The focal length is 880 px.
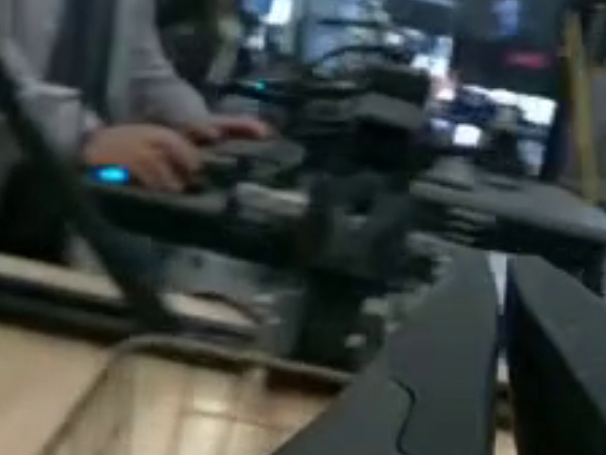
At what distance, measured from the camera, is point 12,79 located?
0.759 m

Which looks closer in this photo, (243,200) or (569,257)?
(243,200)

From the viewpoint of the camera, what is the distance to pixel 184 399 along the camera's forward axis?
0.711 metres

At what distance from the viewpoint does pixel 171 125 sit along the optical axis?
1.632 m

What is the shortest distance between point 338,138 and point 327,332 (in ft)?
0.681

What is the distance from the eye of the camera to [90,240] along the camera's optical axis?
2.536 feet

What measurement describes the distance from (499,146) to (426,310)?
4.969 feet

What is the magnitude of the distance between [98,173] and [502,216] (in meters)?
0.506

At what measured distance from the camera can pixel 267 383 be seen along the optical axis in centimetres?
76.9

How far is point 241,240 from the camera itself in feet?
3.707

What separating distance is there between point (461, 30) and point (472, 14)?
0.044 meters

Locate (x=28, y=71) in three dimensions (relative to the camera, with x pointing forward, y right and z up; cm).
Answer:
(118.5, -35.4, 20.6)

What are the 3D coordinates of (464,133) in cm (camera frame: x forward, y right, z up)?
(155.7, 29.3, 17.0)

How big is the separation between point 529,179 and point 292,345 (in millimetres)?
846

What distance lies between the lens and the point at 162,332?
79.6cm

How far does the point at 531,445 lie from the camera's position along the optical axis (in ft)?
0.316

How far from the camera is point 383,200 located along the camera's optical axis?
58.8 centimetres

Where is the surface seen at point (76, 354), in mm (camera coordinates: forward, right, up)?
(753, -179, -100)

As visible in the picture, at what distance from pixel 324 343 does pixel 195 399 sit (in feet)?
0.404
